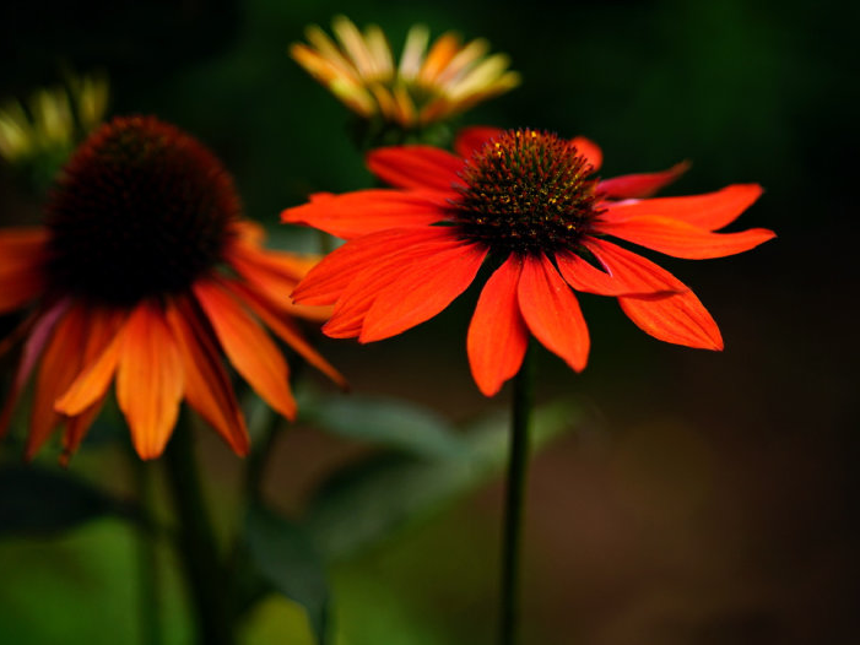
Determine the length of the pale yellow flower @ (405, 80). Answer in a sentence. It's about 4.4 cm long.
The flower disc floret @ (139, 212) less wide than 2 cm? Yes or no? no
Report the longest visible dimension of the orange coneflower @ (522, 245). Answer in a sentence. That's around 8.1 cm.
